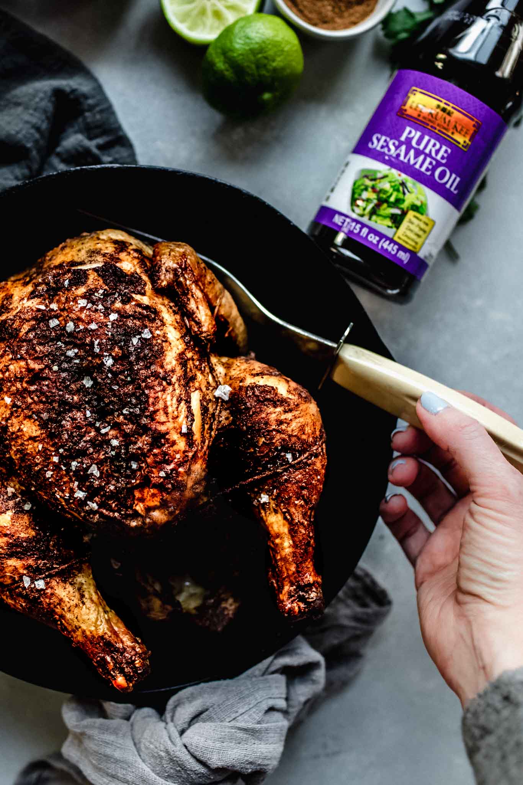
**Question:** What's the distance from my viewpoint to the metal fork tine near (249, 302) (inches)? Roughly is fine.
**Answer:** 18 inches

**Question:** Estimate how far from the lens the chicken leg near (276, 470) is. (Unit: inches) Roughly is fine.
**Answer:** 16 inches

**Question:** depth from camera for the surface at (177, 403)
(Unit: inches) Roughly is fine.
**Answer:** 16 inches

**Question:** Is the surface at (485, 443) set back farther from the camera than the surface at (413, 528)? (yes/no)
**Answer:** no

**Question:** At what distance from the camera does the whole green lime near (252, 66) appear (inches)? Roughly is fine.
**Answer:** 19 inches

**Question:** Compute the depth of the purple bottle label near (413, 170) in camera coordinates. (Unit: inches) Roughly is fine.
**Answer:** 19 inches

